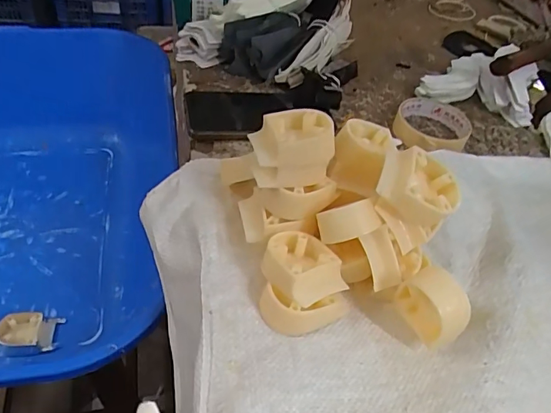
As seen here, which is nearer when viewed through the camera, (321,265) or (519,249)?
(321,265)

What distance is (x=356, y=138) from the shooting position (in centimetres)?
37.9

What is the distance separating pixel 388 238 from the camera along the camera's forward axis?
1.112ft

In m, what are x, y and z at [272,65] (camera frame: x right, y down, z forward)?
(-0.003, -0.169, 0.555)

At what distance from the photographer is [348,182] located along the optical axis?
0.385 meters

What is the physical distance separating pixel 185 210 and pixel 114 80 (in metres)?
0.509

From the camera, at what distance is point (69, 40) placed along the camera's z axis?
75.6cm

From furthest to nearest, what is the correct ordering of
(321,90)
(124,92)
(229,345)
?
(124,92) > (321,90) > (229,345)

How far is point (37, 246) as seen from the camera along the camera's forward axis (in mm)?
667

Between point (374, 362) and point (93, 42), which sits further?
point (93, 42)

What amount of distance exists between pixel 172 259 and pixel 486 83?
50.3cm

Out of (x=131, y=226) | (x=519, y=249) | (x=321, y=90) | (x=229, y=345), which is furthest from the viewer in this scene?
(x=131, y=226)

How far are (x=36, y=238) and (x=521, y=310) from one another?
62.6cm

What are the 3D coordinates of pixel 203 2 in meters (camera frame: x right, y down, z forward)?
(-0.097, -0.275, 0.621)

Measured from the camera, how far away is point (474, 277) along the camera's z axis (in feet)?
1.318

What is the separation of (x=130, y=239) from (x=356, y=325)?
1.445 ft

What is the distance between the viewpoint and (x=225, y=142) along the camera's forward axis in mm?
478

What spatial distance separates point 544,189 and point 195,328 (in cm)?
39.3

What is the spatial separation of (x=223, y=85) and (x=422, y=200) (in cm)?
31.6

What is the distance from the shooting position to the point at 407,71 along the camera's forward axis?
2.184ft

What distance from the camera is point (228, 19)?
56.9 cm

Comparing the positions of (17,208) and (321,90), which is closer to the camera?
(321,90)

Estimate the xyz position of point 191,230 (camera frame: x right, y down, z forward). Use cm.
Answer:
(-7.0, 2.0, 38.4)
